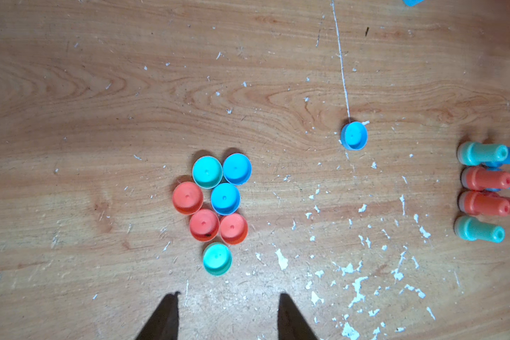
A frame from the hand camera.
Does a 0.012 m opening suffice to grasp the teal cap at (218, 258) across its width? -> no
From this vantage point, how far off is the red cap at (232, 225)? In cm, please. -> The range from the camera to the red cap at (232, 225) is 21.7 cm.
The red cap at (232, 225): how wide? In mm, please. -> The red cap at (232, 225) is approximately 26 mm in width.
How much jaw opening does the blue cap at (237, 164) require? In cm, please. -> The blue cap at (237, 164) is approximately 2.6 cm in width.
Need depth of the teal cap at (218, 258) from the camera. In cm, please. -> In camera coordinates, the teal cap at (218, 258) has a depth of 21.5 cm.
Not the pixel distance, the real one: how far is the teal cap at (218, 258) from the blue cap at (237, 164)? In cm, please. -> The distance from the teal cap at (218, 258) to the blue cap at (237, 164) is 8.0 cm.
